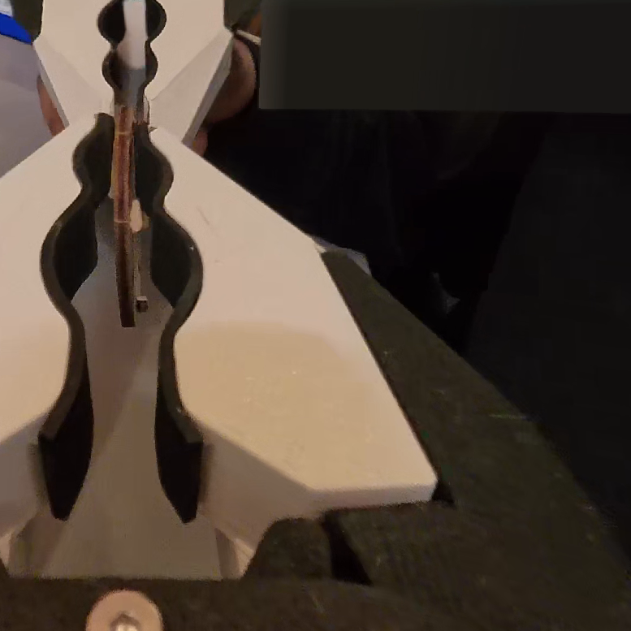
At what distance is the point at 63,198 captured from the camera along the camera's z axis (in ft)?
0.318

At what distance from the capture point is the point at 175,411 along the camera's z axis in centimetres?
7.7

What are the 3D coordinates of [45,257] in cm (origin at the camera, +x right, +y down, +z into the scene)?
(-3.8, -0.8, 8.7)

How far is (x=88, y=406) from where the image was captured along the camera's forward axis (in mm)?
167

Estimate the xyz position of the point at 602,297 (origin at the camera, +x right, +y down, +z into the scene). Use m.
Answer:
(0.096, -0.011, 0.273)

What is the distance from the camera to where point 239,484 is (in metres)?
0.074

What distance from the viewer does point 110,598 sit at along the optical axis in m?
0.055

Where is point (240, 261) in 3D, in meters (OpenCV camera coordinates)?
(-0.011, -0.008, 0.094)

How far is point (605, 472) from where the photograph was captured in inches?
10.12

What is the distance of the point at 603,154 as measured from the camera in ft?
0.922

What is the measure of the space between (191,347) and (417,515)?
1.14 inches

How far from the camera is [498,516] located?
0.074 m

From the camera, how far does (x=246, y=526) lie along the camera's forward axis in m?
0.078
